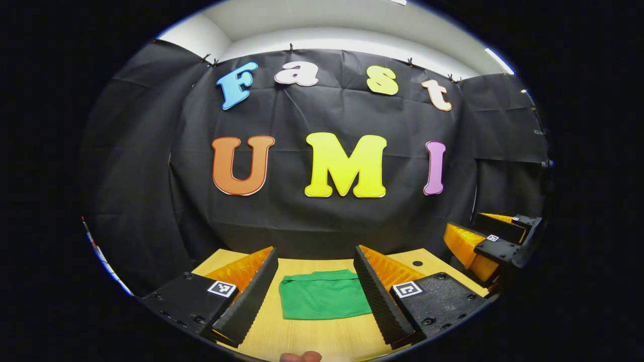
<question>Identify the one closer to the camera: the spot at pixel <267, 197> or the green shirt at <324, 300>.</question>
<answer>Should be the green shirt at <324, 300>.</answer>
<question>Compute the depth of the spot at pixel <245, 186> in camera coordinates.</question>
<answer>Maybe 628 mm.</answer>
<question>Guess how far the black cloth wall at <322, 221> is from the lens.</question>
<answer>The black cloth wall at <322, 221> sits about 637 mm away.</answer>
